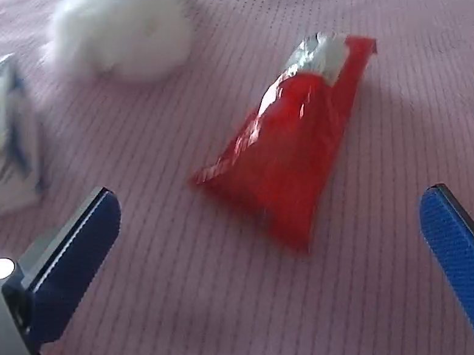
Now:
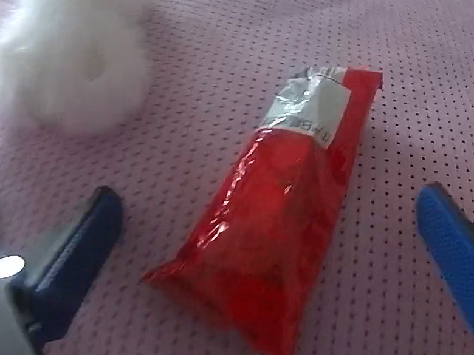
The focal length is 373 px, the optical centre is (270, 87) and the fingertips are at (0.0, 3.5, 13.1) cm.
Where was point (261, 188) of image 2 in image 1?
[281, 109]
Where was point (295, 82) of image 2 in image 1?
[306, 42]
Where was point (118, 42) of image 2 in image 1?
[168, 11]
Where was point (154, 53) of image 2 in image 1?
[193, 25]
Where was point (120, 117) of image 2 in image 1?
[167, 68]
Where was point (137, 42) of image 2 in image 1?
[182, 13]
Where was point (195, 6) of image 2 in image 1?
out of view
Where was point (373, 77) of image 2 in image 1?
[369, 42]
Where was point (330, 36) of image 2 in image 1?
[335, 19]
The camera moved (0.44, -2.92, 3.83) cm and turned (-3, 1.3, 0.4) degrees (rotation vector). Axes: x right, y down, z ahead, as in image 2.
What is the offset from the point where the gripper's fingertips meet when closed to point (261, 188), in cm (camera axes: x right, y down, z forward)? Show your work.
In image 1: (281, 109)
Lens distortion: small
Corrected for the turn = (281, 109) rotated by (3, -1.3, -0.4) degrees = (273, 89)
Parallax in y = 89 - 188 = -99 px
Pixels from centre = 89 - 87 = 2 px
Depth = (focal length * move down - pixels from centre * move ahead) / parallax = (373 * (-2.92) - 2 * 3.83) / (-99) = (-1089.16 - 7.66) / (-99) = -1096.82 / (-99) = 11.1 cm
Right of the camera = (x - centre x) * depth / focal length = (261 - 270) * 11.1 / 373 = -0.3 cm
Down from the camera = (y - centre y) * depth / focal length = (188 - 87) * 11.1 / 373 = 3.0 cm
Offset = (right, down, depth) - fingertips = (-0.3, 3.0, 11.1) - (0.0, 3.5, 13.1) = (-0.3, -0.5, -2.0) cm
Between the fingers? yes
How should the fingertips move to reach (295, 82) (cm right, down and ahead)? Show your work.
In image 1: (306, 42)
Lens distortion: small
Corrected for the turn = (306, 42) rotated by (3, -1.3, -0.4) degrees = (297, 22)
Parallax in y = 22 - 82 = -60 px
Pixels from centre = 22 - 87 = -65 px
Depth = (focal length * move down - pixels from centre * move ahead) / parallax = (373 * (-2.92) - (-65) * 3.83) / (-60) = (-1089.16 - (-248.95)) / (-60) = -840.21 / (-60) = 14.0 cm
Right of the camera = (x - centre x) * depth / focal length = (295 - 270) * 14.0 / 373 = 0.9 cm
Down from the camera = (y - centre y) * depth / focal length = (82 - 87) * 14.0 / 373 = -0.2 cm
Offset = (right, down, depth) - fingertips = (0.9, -0.2, 14.0) - (0.0, 3.5, 13.1) = (0.9, -3.7, 0.9) cm
Between the fingers? no
